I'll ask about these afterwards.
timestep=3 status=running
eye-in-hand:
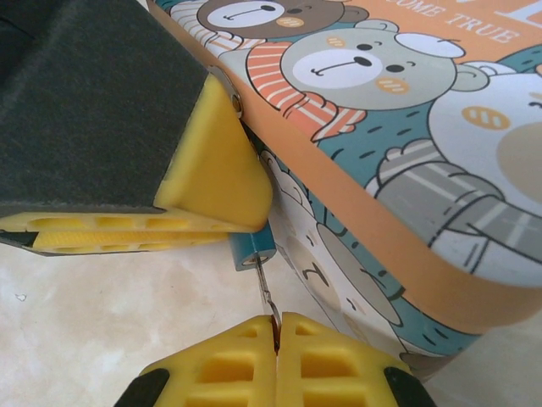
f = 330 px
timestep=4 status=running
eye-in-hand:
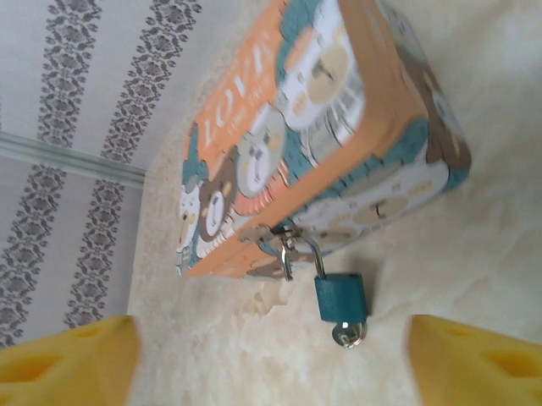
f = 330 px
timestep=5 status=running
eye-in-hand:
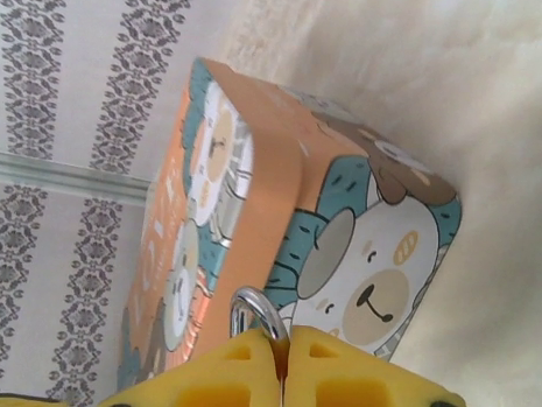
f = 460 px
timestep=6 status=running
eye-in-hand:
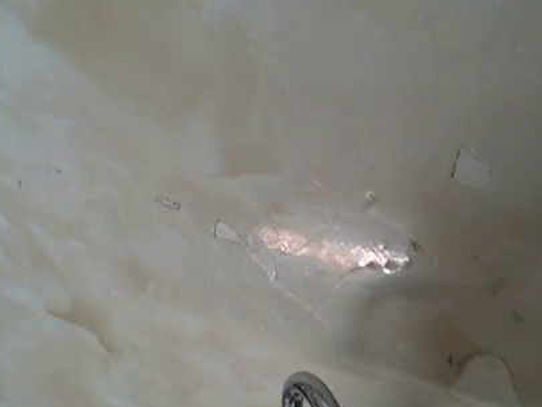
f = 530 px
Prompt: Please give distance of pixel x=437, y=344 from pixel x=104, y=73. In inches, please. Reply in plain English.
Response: It's about 3.7in.

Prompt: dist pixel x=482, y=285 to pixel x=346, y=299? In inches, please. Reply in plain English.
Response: Roughly 1.1in in a straight line.

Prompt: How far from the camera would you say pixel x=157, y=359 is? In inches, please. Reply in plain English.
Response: Depth: 5.6in.

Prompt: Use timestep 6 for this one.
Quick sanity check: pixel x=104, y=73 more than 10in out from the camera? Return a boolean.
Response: false

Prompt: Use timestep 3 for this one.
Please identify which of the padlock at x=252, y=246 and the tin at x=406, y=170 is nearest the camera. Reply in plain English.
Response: I'd say the tin.

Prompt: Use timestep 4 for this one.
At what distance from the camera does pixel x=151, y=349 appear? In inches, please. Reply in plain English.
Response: It's roughly 18.9in from the lens.

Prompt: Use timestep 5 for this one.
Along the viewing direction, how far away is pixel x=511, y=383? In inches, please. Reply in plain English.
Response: Its depth is about 4.7in.

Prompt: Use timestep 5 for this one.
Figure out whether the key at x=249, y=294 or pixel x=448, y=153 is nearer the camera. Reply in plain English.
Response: The key at x=249, y=294, it seems.

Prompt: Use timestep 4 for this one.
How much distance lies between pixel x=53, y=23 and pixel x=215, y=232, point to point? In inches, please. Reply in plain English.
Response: Close to 22.6in.

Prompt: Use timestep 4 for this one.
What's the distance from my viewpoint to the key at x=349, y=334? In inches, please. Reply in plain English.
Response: Close to 7.0in.

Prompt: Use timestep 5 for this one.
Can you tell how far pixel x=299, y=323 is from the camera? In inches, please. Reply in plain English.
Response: 5.5in or so.

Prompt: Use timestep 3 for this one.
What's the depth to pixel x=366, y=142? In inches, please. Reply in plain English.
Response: Pixel x=366, y=142 sits about 2.6in away.

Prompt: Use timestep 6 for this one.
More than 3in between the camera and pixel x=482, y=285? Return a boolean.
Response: true

